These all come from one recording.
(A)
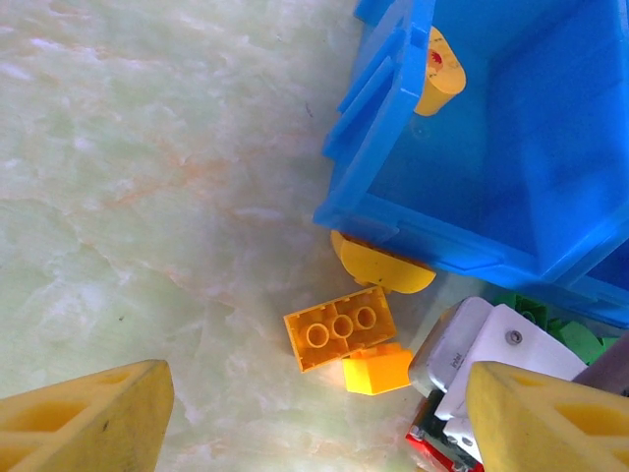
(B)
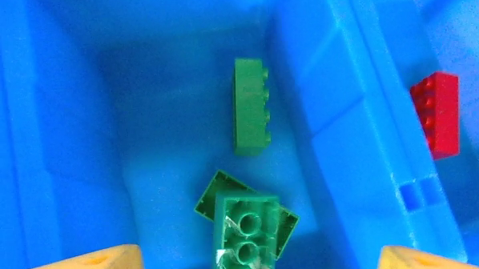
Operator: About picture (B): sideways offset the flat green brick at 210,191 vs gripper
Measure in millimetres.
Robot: 34 mm left.
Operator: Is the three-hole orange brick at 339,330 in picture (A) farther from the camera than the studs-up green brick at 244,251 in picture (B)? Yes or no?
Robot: Yes.
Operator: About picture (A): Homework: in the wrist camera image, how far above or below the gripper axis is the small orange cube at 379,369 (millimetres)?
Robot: 95 mm down.
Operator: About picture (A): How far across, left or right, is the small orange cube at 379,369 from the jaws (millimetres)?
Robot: 33 mm right.
